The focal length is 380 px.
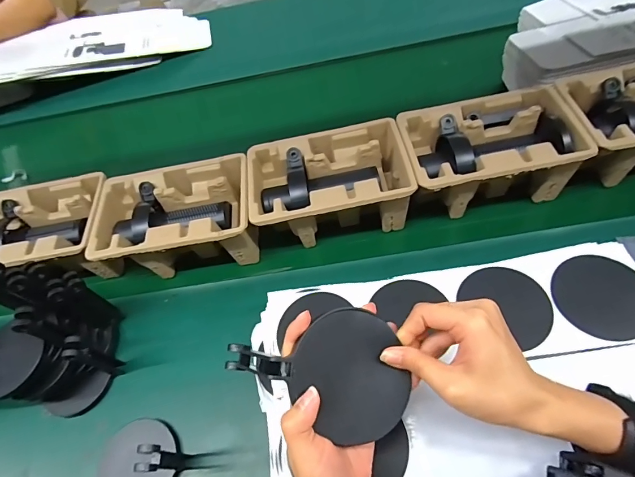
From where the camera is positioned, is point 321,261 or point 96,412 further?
point 321,261

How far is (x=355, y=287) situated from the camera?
473 millimetres

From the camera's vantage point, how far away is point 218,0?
150.4 centimetres

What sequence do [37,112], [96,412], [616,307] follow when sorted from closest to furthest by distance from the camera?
[616,307] → [96,412] → [37,112]

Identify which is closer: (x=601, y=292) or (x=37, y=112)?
(x=601, y=292)

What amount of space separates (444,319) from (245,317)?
332 millimetres

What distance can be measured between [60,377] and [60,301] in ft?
0.373

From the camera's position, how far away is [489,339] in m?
0.268

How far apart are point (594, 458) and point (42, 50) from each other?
4.075 feet

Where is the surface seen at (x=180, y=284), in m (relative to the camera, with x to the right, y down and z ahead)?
(-0.214, 0.072, 0.599)

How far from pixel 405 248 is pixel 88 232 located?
0.466 meters

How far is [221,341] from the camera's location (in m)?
0.529

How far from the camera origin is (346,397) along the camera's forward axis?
11.74 inches

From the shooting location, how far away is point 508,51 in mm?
645

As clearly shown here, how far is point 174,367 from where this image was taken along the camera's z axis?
0.520m

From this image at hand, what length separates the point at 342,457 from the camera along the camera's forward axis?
28.0 cm

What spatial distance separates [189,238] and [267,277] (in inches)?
5.38

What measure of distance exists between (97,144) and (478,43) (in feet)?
4.393

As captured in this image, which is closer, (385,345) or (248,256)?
(385,345)

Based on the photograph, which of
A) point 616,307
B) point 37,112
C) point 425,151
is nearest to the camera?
point 616,307

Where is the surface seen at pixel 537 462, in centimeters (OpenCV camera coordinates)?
(18.8, 19.1, 32.7)

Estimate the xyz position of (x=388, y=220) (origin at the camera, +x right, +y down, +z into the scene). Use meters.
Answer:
(0.104, -0.026, 0.561)

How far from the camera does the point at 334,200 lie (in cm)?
50.4
